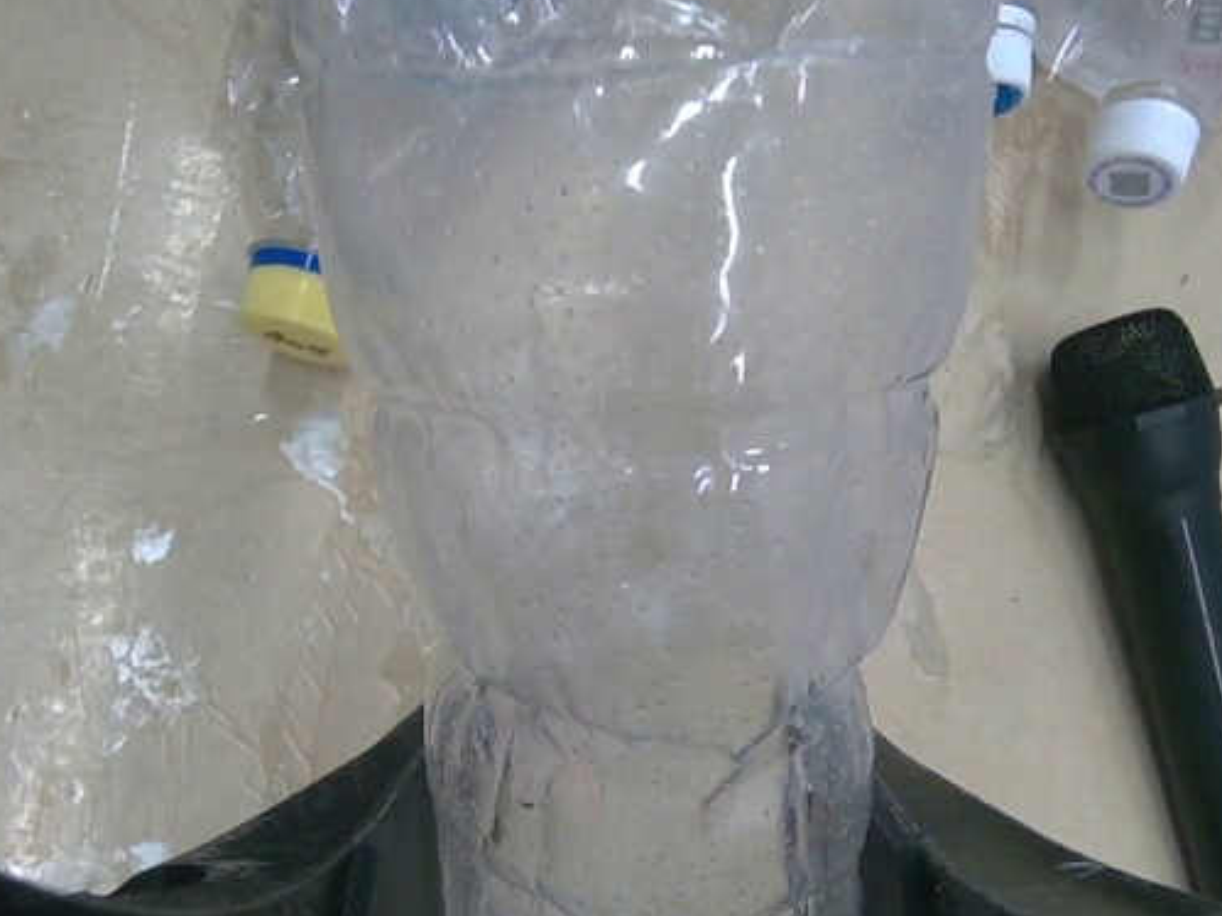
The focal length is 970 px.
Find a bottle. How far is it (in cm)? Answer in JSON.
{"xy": [650, 226], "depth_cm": 6.3}
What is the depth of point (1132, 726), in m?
0.323
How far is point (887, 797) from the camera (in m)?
0.095
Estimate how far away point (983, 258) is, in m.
0.318
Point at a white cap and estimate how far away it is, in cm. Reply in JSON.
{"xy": [1139, 138], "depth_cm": 27.7}
